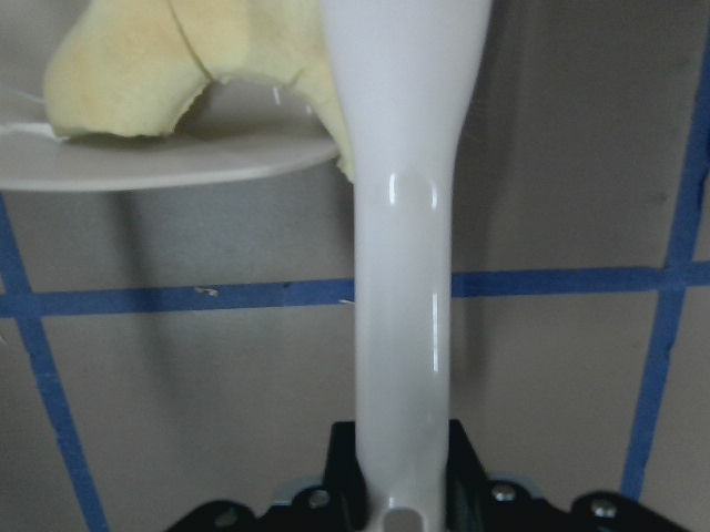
camera-nearest of the spot at x=261, y=184 and the spot at x=295, y=20	the spot at x=295, y=20
the spot at x=547, y=410 distance from viewpoint	21.1 cm
line length the spot at x=261, y=184 to the spot at x=295, y=20	6.1 cm
the spot at x=27, y=345 z-depth	19.8 cm
line length the spot at x=199, y=229 to the spot at x=369, y=217	8.1 cm
the spot at x=199, y=229 vs the spot at x=160, y=99 closest	the spot at x=160, y=99
